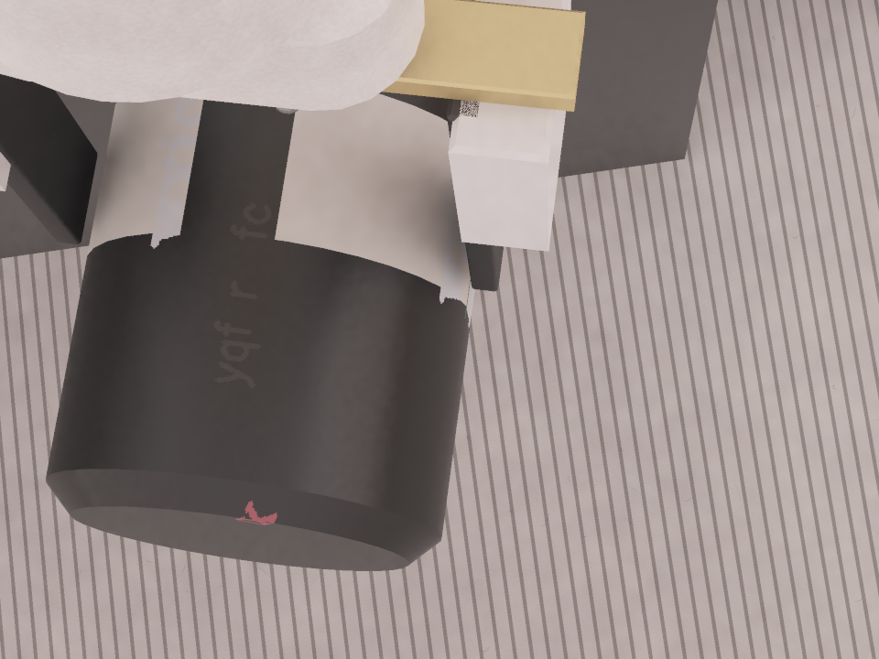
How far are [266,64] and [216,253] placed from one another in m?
0.098

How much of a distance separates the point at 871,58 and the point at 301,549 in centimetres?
102.8

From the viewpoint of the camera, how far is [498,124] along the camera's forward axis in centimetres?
29.0

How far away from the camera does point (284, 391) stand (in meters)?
0.352

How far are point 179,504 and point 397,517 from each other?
1.66 inches

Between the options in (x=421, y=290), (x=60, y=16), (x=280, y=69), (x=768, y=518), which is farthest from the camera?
(x=768, y=518)

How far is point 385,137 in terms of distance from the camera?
0.369 m

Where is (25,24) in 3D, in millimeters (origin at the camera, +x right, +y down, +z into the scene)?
(-50, -37, 227)

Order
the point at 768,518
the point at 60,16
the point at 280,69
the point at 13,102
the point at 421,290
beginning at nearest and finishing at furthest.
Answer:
the point at 60,16 → the point at 280,69 → the point at 13,102 → the point at 421,290 → the point at 768,518

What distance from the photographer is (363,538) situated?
1.186 ft

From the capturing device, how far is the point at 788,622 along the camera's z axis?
4.151 feet

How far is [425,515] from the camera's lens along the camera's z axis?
370mm

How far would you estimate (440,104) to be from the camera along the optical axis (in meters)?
0.378

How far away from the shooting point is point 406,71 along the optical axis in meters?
0.287

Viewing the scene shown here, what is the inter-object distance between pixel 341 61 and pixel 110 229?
124 millimetres

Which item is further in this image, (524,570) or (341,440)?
(524,570)

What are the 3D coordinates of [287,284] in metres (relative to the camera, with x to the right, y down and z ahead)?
(-0.029, -0.009, 0.357)

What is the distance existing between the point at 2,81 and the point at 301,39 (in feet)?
0.309

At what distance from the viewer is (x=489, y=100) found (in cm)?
28.9

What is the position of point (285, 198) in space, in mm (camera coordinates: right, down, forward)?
(-30, -25, 360)

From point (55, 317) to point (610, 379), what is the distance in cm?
39.6

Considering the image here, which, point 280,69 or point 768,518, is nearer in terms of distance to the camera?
point 280,69
